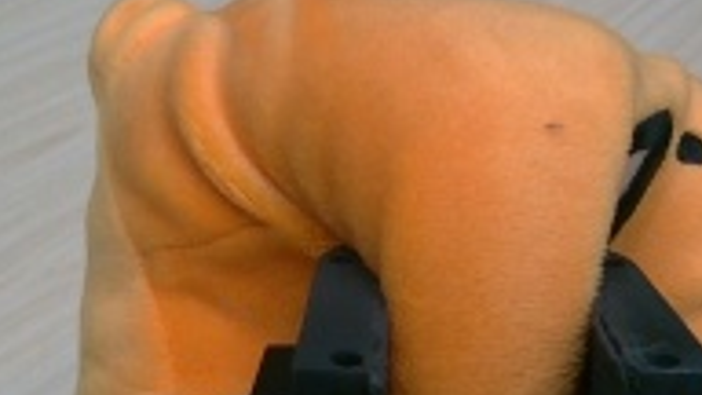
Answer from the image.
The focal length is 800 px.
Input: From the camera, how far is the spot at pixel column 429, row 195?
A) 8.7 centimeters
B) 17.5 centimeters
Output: A)
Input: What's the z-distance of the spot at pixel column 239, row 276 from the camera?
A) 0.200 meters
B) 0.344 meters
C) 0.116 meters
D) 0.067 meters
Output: C)
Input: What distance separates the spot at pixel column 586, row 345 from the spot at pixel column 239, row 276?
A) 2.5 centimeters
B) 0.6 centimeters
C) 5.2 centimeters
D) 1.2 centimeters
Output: C)
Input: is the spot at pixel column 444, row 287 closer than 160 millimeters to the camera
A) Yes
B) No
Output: A)
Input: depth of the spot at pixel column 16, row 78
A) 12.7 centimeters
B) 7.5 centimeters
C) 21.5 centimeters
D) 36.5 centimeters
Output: D)
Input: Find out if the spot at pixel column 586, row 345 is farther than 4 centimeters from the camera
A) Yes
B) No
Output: A)
